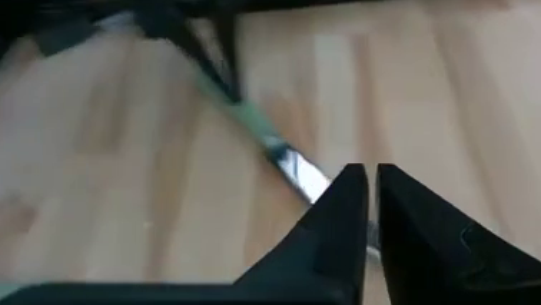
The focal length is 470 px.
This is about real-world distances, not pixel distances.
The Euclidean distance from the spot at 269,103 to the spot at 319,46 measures 7.3 centimetres.
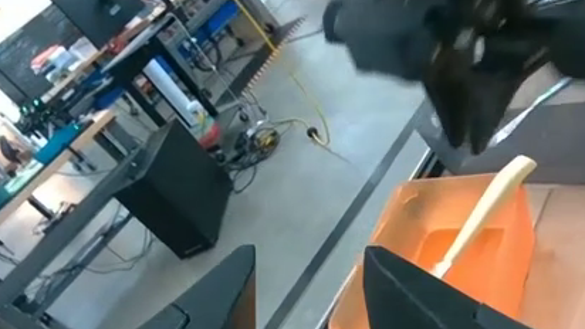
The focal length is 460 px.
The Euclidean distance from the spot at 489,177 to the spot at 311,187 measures 215.8 centimetres.
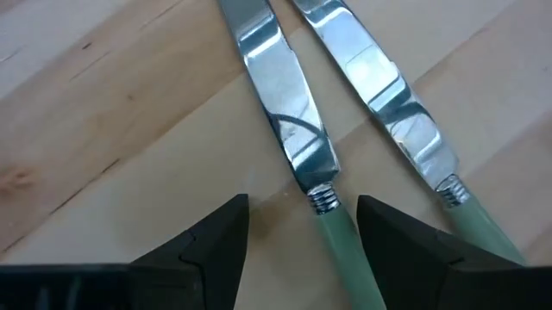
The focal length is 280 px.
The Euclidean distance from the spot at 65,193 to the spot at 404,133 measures 12.6 centimetres.
